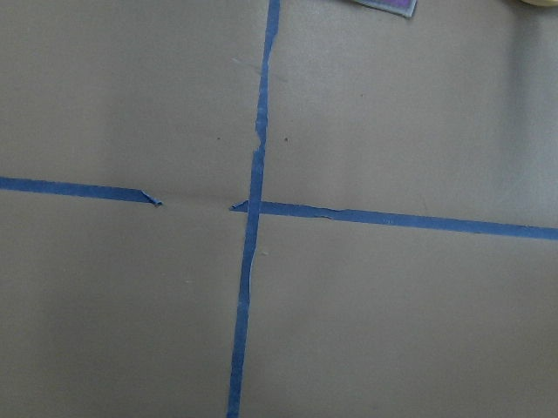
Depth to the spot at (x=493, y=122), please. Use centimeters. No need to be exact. 34 centimeters.
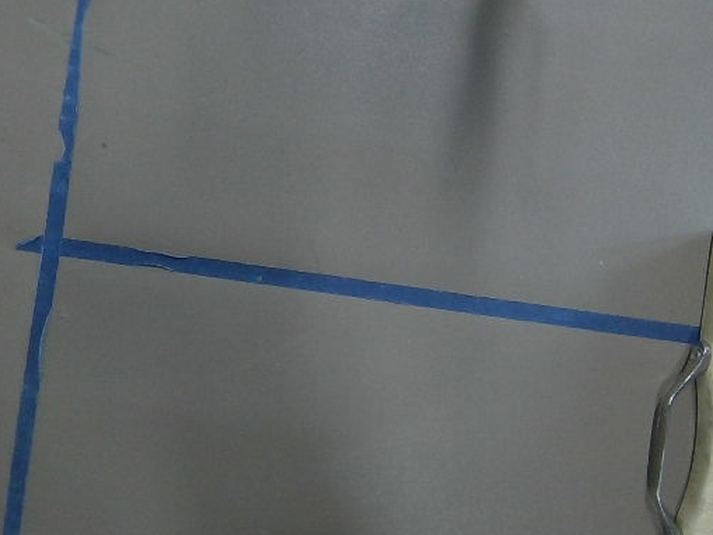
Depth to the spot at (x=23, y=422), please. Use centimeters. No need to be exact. 35 centimeters.
